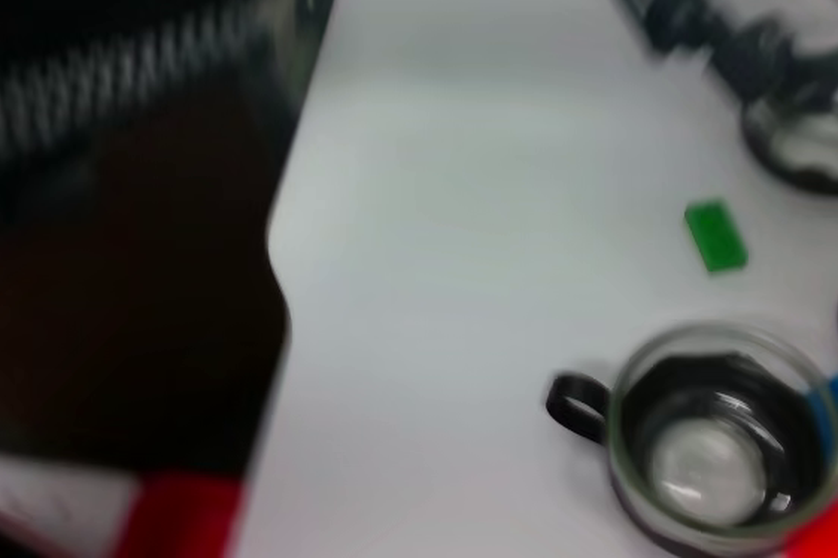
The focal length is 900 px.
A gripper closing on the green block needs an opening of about 20 mm.
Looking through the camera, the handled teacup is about 344 mm away.
